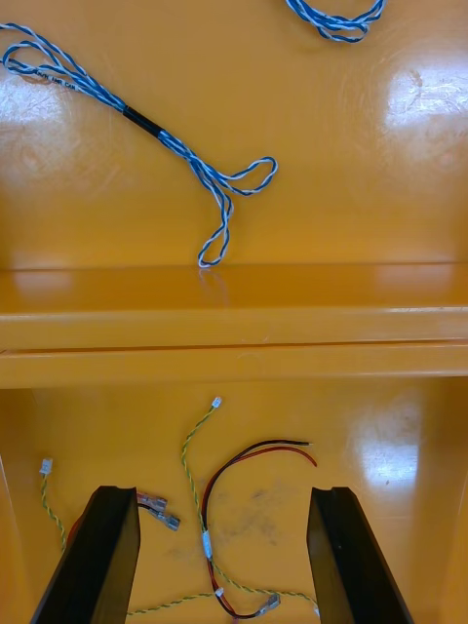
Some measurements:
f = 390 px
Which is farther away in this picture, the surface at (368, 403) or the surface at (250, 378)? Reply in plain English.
Comparing the surface at (368, 403) with the surface at (250, 378), the object at greater depth is the surface at (368, 403).
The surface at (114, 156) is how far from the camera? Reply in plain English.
The camera sees the surface at (114, 156) at a depth of 7.3 inches.
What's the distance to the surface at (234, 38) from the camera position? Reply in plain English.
The depth of the surface at (234, 38) is 6.8 inches.
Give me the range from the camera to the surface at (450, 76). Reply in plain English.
The surface at (450, 76) lies at roughly 7.1 inches from the camera.
